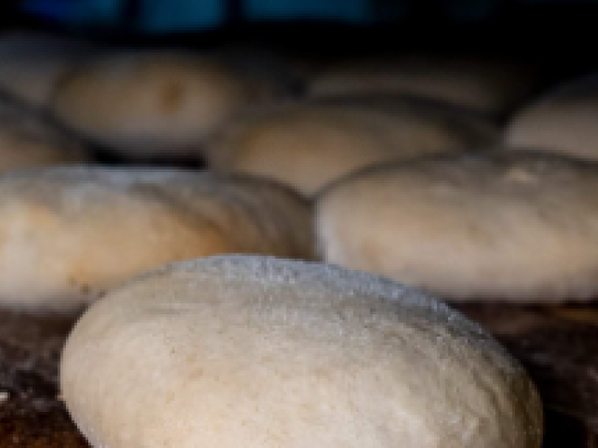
Compute the depth of the round bread roll at pixel column 302, row 405 in camera coordinates. (in cm) -> about 53.3cm
